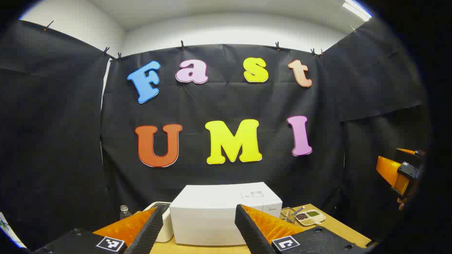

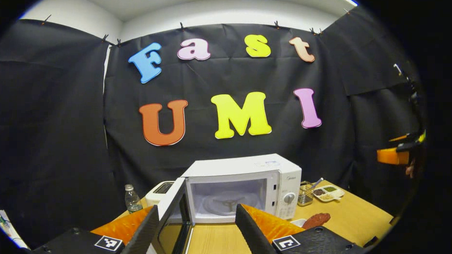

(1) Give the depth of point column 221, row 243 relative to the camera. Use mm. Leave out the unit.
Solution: 346
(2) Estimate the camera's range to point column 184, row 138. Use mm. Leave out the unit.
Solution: 842
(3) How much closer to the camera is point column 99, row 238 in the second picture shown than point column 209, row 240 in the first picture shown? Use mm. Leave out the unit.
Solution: 383
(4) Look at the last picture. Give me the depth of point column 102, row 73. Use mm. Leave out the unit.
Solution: 729
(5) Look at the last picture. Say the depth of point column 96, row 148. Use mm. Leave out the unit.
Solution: 650
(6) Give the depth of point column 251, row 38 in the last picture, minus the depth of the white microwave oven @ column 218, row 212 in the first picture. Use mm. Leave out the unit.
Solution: 520
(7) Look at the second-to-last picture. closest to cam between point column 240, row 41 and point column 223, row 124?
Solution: point column 223, row 124
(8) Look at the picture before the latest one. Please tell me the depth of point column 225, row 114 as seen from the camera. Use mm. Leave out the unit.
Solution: 942
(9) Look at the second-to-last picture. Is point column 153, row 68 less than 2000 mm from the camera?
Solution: yes
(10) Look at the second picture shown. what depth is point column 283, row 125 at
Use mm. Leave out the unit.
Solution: 886
